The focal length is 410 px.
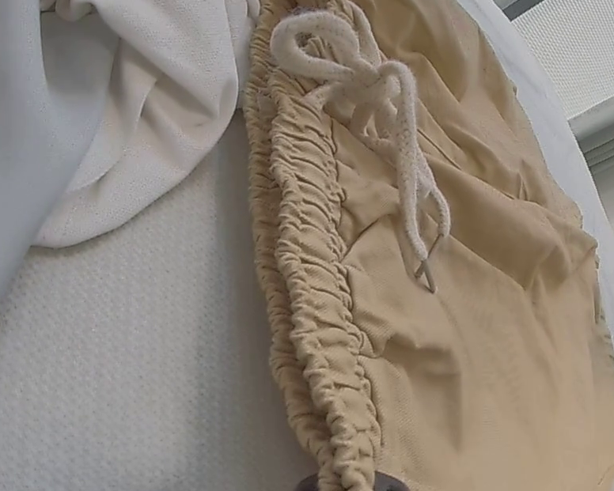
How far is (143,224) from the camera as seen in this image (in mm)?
104

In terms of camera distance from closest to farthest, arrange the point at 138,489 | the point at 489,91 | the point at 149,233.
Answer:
the point at 138,489 → the point at 149,233 → the point at 489,91

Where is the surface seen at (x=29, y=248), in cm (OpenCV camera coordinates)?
(-6.3, 0.0, 8.4)

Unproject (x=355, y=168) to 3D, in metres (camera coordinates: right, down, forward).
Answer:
(0.016, -0.026, 0.137)

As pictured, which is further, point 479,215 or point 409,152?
point 479,215

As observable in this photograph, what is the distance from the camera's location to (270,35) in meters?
0.135

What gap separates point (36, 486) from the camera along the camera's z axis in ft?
0.210

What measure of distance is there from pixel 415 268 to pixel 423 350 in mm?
34

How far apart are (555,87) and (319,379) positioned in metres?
1.869

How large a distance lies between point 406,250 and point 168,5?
0.109 meters

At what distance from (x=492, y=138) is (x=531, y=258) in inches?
3.22

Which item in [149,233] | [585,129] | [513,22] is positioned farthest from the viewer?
[585,129]

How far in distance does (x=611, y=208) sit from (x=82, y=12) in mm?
2225

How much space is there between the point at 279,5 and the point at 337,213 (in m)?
0.084

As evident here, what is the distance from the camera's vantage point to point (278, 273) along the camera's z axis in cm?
10.2

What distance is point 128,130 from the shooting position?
0.322ft

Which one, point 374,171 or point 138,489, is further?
point 374,171

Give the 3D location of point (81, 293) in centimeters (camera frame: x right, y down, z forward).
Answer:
(-5.2, 1.1, 8.7)

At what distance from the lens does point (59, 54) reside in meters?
0.086

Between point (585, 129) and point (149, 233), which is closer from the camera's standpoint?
point (149, 233)

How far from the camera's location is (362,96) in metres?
0.138

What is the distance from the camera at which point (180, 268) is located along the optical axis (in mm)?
107

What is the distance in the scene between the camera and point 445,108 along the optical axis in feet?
0.694
